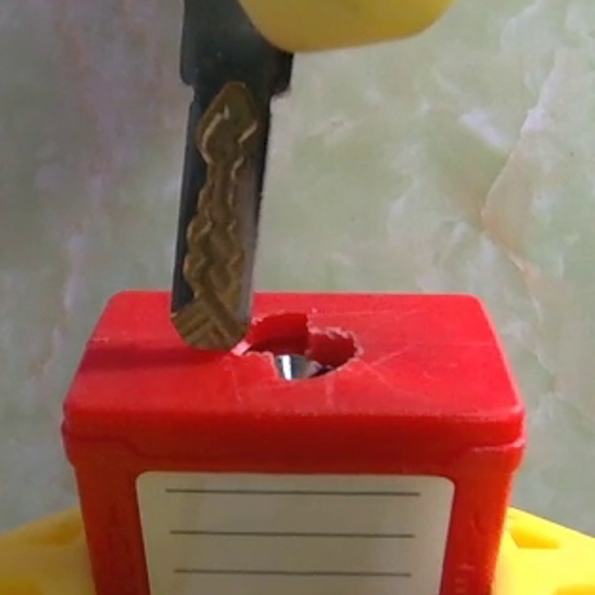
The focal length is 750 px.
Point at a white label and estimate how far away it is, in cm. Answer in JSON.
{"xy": [293, 582], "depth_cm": 6.7}
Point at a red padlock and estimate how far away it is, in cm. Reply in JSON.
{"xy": [293, 493], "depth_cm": 6.2}
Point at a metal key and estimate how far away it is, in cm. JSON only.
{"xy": [234, 73], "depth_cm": 6.2}
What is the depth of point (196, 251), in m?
0.065
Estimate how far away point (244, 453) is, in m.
0.061
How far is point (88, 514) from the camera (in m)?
0.065
